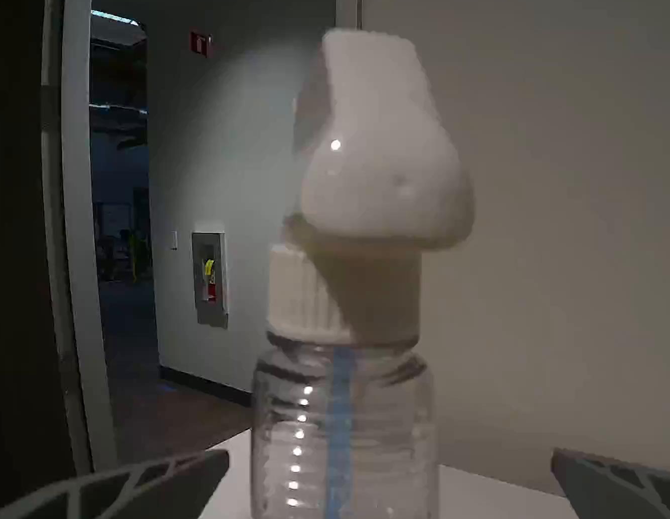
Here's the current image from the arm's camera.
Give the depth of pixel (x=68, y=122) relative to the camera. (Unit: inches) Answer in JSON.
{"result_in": 47.8}
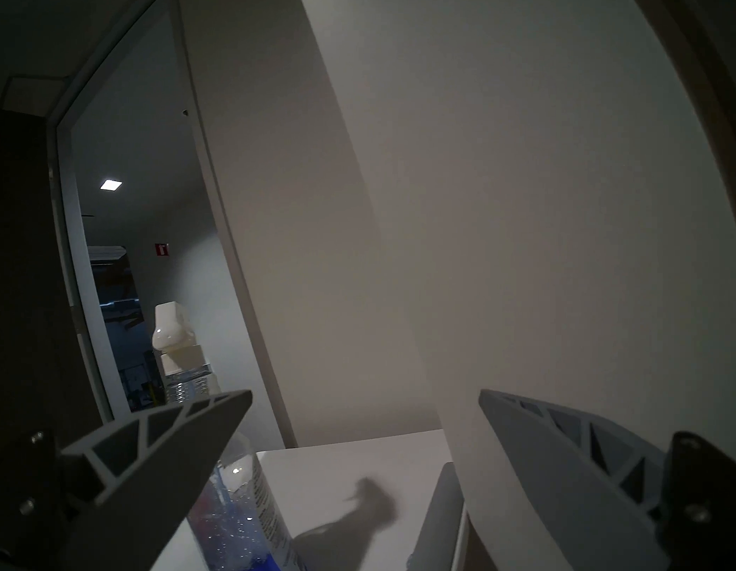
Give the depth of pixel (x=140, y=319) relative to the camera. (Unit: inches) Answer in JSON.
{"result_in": 144.1}
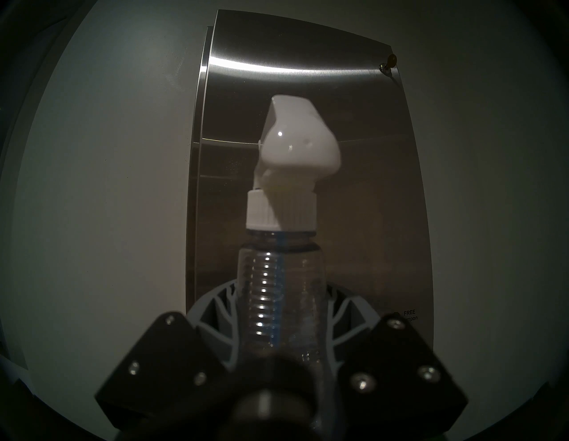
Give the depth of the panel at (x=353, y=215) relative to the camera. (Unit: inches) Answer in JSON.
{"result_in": 10.4}
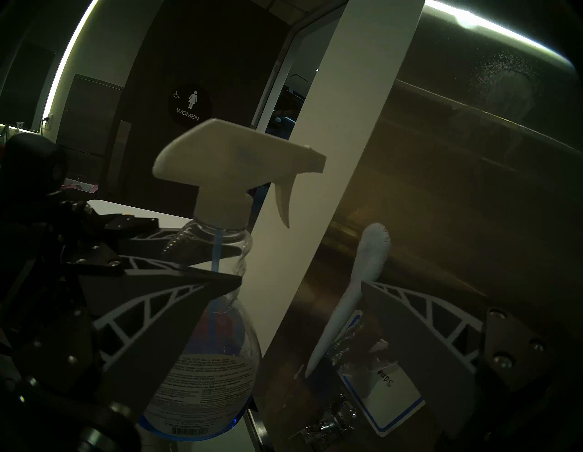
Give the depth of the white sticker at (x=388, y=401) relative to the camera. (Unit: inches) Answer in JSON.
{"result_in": 5.5}
